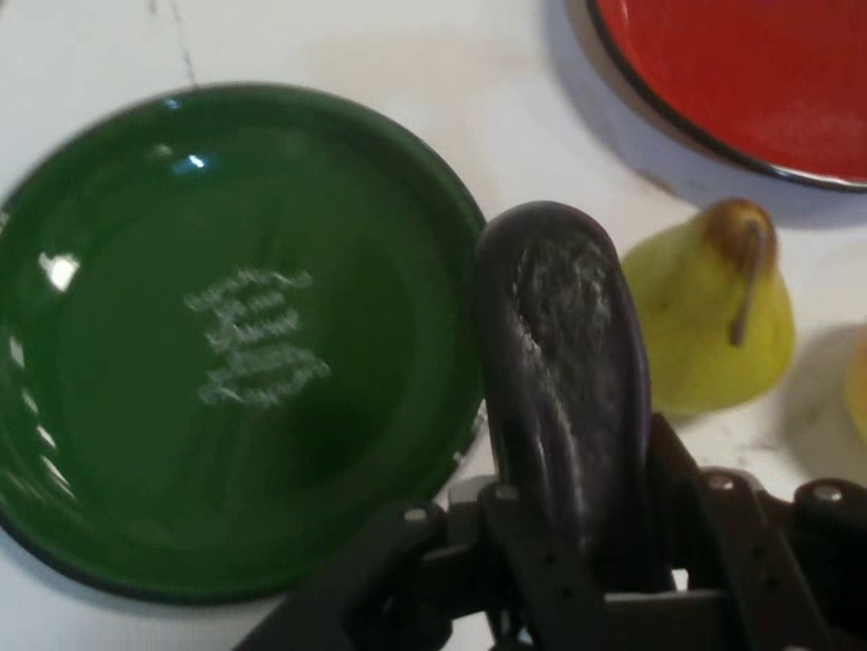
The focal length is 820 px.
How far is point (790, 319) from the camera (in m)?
0.314
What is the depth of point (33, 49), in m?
0.403
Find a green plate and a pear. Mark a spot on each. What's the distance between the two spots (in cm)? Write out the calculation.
Green plate: pixel (123, 408), depth ≈ 33.7 cm
Pear: pixel (711, 326), depth ≈ 29.3 cm
Gap in the image plane ≈ 22.8 cm
Depth gap = 33.7 - 29.3 = 4.4 cm
Distance = √(gap in the image plane² + depth gap²) = √(22.8² + 4.4²) = 23.2 cm
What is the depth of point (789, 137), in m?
0.384
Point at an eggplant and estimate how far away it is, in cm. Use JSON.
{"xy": [565, 354], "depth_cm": 16.7}
